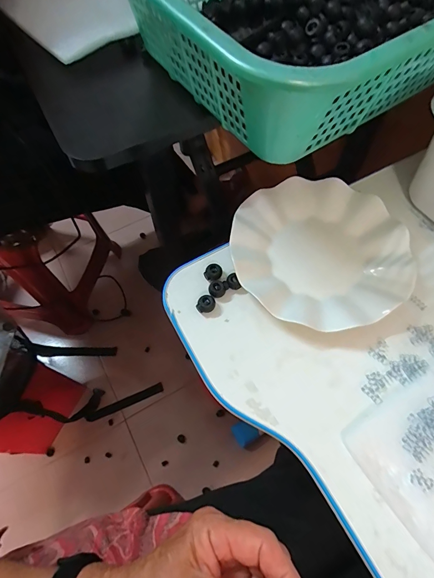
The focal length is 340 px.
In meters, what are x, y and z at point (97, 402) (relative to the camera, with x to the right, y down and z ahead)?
(-0.334, 0.317, 0.938)

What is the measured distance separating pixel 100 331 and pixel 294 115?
93.0 cm

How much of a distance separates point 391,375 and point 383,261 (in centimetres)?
11.9

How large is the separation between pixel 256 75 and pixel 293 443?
0.925 ft

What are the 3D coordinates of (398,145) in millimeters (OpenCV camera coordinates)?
(289, -229, 536)

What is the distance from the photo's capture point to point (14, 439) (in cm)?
73.8

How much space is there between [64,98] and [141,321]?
749 millimetres

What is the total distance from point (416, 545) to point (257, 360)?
18.2 cm

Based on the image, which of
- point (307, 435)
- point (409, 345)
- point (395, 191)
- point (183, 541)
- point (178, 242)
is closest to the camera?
point (183, 541)

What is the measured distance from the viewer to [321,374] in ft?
1.040

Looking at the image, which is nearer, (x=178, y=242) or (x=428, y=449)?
(x=428, y=449)

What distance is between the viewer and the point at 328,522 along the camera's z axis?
0.389 meters

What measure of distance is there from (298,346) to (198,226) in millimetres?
337

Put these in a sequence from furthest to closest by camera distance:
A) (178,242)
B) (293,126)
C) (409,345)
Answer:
(178,242), (409,345), (293,126)

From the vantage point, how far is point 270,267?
36.3 centimetres

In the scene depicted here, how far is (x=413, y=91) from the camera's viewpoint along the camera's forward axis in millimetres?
322

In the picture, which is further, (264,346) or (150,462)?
(150,462)

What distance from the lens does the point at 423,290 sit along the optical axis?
1.162 ft

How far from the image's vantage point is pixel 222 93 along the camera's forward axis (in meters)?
0.276

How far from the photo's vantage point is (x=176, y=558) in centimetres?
21.6

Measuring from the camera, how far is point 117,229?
1215 mm

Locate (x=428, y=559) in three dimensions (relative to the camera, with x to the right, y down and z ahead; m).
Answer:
(0.158, 0.203, 0.251)
